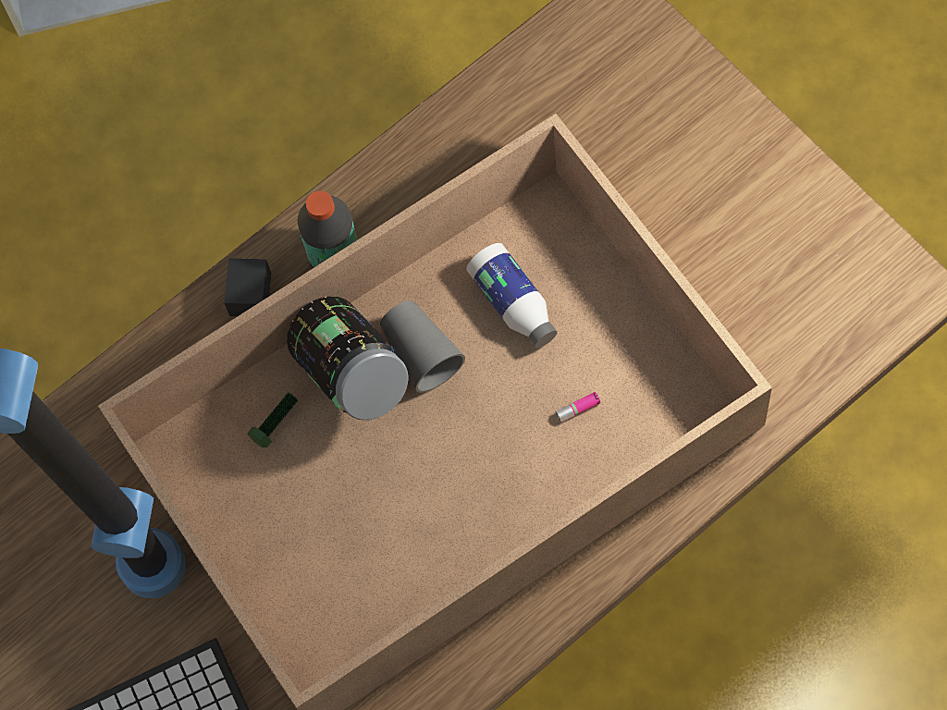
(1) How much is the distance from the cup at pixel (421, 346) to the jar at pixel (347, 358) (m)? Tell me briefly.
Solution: Just about 0.1 m.
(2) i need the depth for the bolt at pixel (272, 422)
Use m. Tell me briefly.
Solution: Close to 2.5 m.
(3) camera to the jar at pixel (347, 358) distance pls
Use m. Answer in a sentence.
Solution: Its depth is about 2.4 m.
